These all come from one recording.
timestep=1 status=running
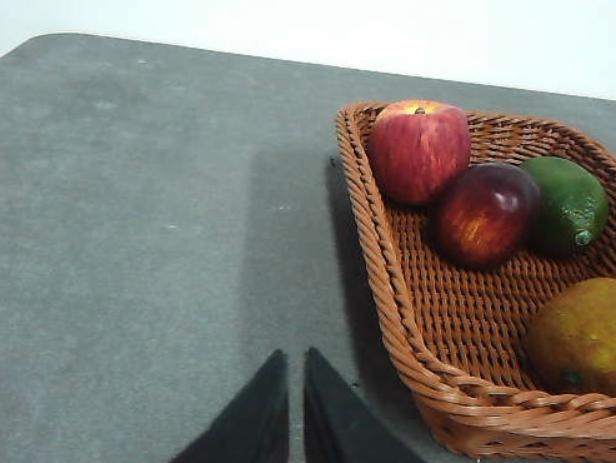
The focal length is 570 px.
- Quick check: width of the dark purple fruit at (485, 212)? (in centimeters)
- 7.0 centimeters
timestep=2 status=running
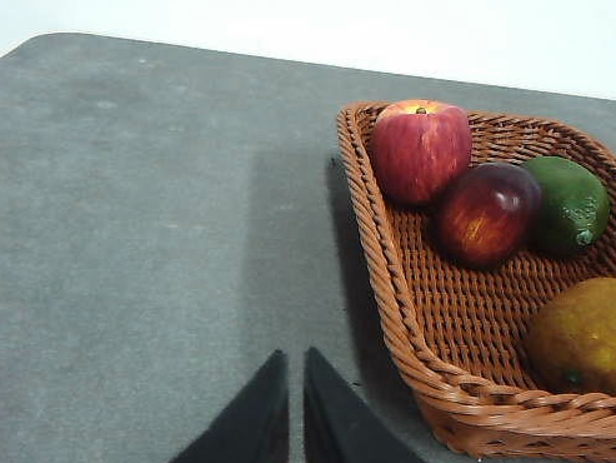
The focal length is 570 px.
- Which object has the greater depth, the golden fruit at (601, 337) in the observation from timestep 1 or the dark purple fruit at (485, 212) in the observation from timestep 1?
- The dark purple fruit
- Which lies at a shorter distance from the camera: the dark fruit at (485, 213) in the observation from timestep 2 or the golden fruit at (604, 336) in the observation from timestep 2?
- The golden fruit
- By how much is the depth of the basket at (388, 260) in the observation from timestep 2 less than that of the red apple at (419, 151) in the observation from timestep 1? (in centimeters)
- 10.8 centimeters
